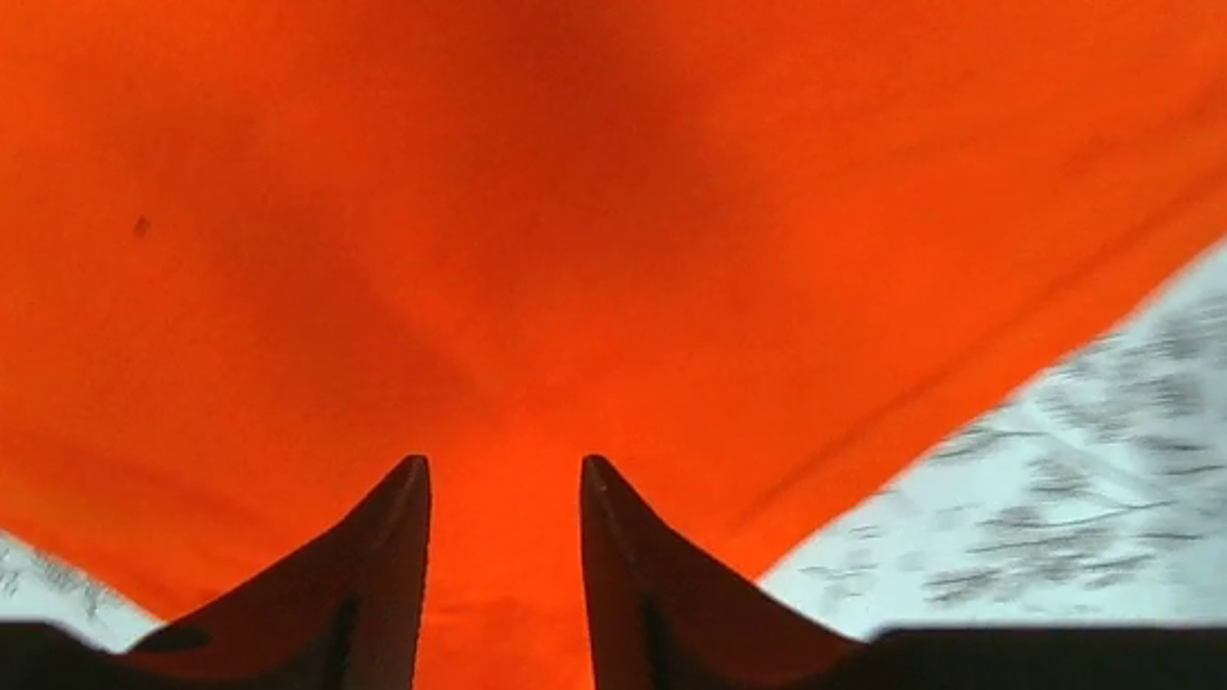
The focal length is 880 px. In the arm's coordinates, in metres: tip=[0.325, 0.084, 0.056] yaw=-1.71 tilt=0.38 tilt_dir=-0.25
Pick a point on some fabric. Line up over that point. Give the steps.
Fabric: at (254, 157)
Where the gripper would land: (496, 343)
Error right in the image ≈ -0.046 m
Error up in the image ≈ 0.042 m
Image right, in the arm's axes = (cos(yaw), sin(yaw)) = (cos(-1.71), sin(-1.71)) = (-0.139, -0.990)
Image up, in the arm's axes = (-sin(yaw), cos(yaw)) = (0.990, -0.139)
Move = error right * image right + error up * image up = -0.046 * (-0.139, -0.990) + 0.042 * (0.990, -0.139) = (0.048, 0.040) m
Goal = tip + move = (0.325, 0.084) + (0.048, 0.040) = (0.373, 0.124) m
Distance to move = sqrt(0.048^2 + 0.040^2) = 0.062 m
Lined up already (within 0.02 m)? 0.062 >= 0.02, so no
